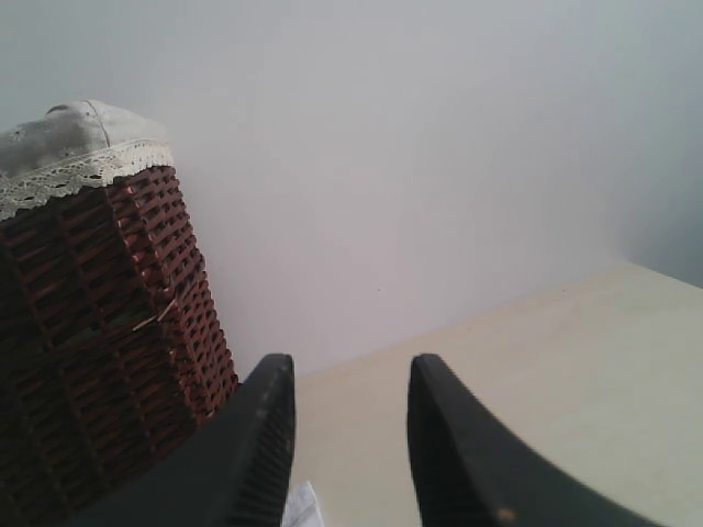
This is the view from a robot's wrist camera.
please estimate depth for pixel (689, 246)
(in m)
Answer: The camera is 0.724 m from pixel (689, 246).
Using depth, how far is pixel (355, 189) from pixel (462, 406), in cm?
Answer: Roughly 54.5 cm in a straight line.
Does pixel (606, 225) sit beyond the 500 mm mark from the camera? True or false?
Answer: True.
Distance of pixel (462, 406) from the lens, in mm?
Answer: Around 92 mm.
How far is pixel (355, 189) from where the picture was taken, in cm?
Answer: Estimated at 63.0 cm.
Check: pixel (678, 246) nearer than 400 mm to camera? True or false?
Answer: False.
